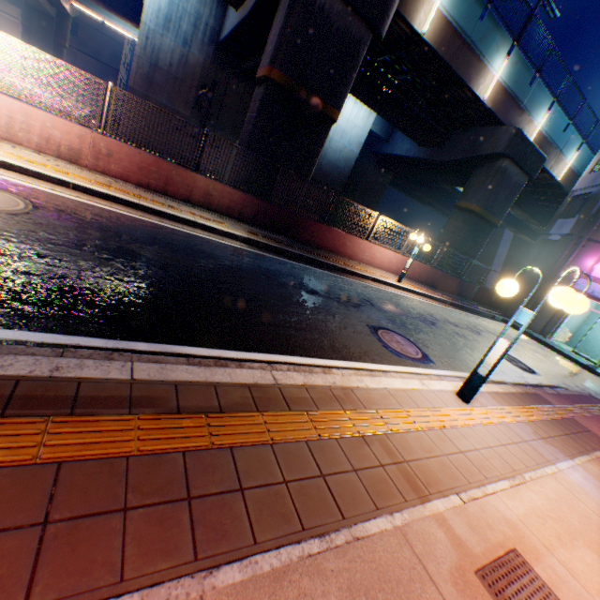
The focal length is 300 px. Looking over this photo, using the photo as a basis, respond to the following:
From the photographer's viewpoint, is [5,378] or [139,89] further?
[139,89]

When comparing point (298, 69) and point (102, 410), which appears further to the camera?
point (298, 69)

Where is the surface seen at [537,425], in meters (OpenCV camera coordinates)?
(4.09, 2.16, 5.17)

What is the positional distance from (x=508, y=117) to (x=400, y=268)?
34.5ft

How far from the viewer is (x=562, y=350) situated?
1582 centimetres

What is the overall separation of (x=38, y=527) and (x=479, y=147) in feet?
72.7

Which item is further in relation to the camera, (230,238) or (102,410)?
(230,238)

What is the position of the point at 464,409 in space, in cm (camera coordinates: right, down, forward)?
(248, 165, 453)

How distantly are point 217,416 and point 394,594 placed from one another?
164 centimetres

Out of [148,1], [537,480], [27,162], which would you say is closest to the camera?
[537,480]

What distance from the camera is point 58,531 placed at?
4.79ft

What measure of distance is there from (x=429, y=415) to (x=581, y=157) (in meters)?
26.7

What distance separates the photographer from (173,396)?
2.49m

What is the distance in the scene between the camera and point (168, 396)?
247 centimetres

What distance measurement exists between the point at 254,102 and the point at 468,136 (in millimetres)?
13945

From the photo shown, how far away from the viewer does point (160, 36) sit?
51.5 ft

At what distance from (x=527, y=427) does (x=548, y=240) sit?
20287 millimetres

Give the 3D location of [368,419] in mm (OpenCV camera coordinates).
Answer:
(760, 1318, 3309)

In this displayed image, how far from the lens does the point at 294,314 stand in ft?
18.8

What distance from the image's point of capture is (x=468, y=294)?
18938mm

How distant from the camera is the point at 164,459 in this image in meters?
1.98

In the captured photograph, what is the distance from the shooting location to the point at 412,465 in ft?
9.61

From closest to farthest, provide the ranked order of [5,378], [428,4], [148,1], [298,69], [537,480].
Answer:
[5,378]
[537,480]
[298,69]
[428,4]
[148,1]
